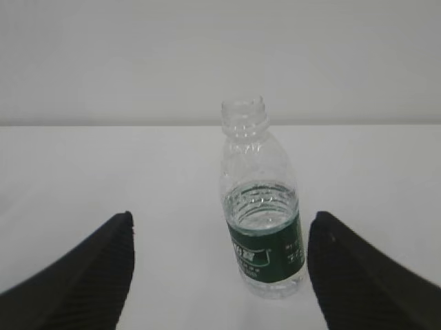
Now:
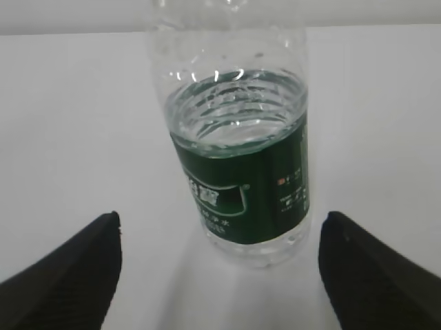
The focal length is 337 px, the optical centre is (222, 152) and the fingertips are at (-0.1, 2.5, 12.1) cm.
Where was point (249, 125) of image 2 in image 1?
[268, 215]
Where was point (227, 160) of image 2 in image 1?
[259, 237]
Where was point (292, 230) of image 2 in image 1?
[295, 275]
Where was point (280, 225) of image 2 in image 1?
[287, 271]
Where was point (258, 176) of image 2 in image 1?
[275, 244]
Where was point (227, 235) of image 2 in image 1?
[257, 277]
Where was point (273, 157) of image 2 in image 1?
[283, 234]
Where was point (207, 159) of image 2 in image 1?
[247, 236]
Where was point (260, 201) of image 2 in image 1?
[276, 258]
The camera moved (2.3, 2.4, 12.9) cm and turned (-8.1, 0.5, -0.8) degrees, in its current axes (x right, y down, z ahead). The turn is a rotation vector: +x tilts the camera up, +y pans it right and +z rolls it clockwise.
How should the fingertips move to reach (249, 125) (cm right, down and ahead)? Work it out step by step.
In image 1: (268, 215)
Lens distortion: small
Without the rotation = (268, 215) rotated by (8.1, -0.5, 0.8) degrees = (264, 167)
Disparity in y = 167 − 125 = 42 px
Pixels from centre = 167 − 152 = 15 px
Depth = (focal length × move down − pixels from centre × move ahead) / disparity = (337 × 2.4 − 15 × 12.9) / 42 = (808.8 − 193.5) / 42 = 615.3 / 42 = 14.6 cm
Right of the camera = (x − centre x) × depth / focal length = (249 − 222) × 14.6 / 337 = 1.2 cm
Down from the camera = (y − centre y) × depth / focal length = (125 − 152) × 14.6 / 337 = -1.2 cm
Offset = (right, down, depth) − fingertips = (1.2, -1.2, 14.6) − (-0.1, 2.5, 12.1) = (1.3, -3.7, 2.5) cm
Between the fingers? no
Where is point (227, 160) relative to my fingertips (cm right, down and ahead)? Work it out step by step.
In image 1: (259, 237)
Lens distortion: small
Without the rotation = (259, 237) rotated by (8.1, -0.5, 0.8) degrees = (254, 188)
Disparity in y = 188 − 160 = 28 px
Pixels from centre = 188 − 152 = 36 px
Depth = (focal length × move down − pixels from centre × move ahead) / disparity = (337 × 2.4 − 36 × 12.9) / 28 = (808.8 − 464.4) / 28 = 344.4 / 28 = 12.3 cm
Right of the camera = (x − centre x) × depth / focal length = (227 − 222) × 12.3 / 337 = 0.2 cm
Down from the camera = (y − centre y) × depth / focal length = (160 − 152) × 12.3 / 337 = 0.3 cm
Offset = (right, down, depth) − fingertips = (0.2, 0.3, 12.3) − (-0.1, 2.5, 12.1) = (0.3, -2.2, 0.2) cm
Between the fingers? no
